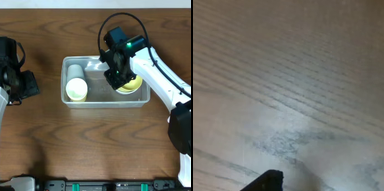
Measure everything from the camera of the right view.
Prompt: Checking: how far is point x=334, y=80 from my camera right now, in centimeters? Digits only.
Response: 28.1

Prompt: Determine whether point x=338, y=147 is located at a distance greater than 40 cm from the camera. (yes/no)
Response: No

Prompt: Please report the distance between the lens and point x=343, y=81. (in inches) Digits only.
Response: 11.0

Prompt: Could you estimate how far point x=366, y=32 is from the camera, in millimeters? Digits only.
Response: 264

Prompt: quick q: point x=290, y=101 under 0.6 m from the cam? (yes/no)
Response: Yes

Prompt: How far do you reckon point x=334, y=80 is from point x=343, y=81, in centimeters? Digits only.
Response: 0.8

